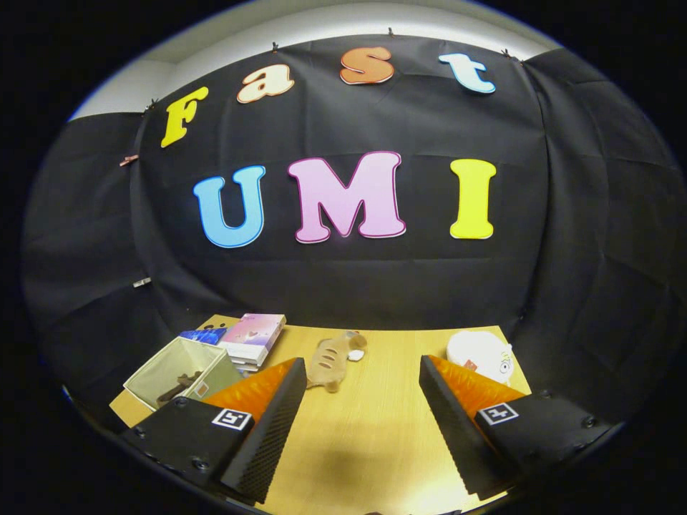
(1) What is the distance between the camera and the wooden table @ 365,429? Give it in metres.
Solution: 0.362 m
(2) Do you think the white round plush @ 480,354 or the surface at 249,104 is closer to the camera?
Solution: the white round plush @ 480,354
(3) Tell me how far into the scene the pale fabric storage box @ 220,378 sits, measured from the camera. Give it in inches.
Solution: 15.9 in
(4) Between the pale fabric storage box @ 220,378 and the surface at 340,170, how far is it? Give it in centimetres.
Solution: 74.1 cm
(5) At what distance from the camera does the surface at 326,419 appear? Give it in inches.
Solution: 15.9 in
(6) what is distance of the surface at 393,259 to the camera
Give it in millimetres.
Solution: 779 mm
